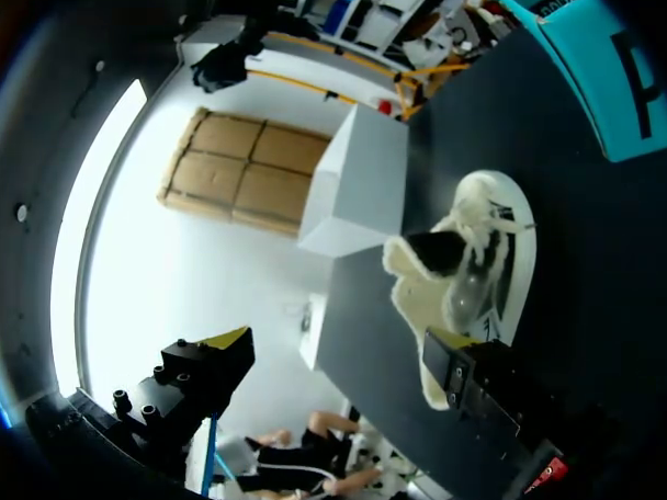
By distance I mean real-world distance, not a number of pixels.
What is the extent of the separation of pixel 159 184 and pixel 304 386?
1.793 m

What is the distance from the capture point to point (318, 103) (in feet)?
5.925

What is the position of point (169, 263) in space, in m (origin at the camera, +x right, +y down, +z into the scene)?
(-1.150, 0.095, 1.337)

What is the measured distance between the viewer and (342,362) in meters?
0.528

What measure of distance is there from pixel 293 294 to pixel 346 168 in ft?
4.240

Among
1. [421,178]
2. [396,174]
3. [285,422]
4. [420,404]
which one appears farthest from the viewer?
[285,422]

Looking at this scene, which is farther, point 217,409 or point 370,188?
point 370,188

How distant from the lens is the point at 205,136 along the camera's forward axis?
1375mm

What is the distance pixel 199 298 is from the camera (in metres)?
1.378

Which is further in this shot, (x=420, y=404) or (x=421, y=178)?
(x=421, y=178)

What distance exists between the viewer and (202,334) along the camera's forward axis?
1.350m

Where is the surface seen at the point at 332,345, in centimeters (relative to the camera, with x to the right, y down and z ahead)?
(-0.3, 27.2, 62.1)

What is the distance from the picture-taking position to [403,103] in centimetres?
169.1

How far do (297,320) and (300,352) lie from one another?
24.2 centimetres

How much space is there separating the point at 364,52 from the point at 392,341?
2.396 m

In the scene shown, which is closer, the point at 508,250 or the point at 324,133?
the point at 508,250

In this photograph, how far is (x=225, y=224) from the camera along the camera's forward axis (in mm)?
1494

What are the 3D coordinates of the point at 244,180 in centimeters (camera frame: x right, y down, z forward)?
(-59.7, -46.2, 142.3)

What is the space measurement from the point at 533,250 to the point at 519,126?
168mm

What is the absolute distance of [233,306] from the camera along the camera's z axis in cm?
144.8

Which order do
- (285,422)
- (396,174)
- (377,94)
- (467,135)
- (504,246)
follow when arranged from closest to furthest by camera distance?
(504,246) → (467,135) → (396,174) → (285,422) → (377,94)

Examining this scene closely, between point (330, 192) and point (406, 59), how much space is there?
218.4cm

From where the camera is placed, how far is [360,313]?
1.687 ft
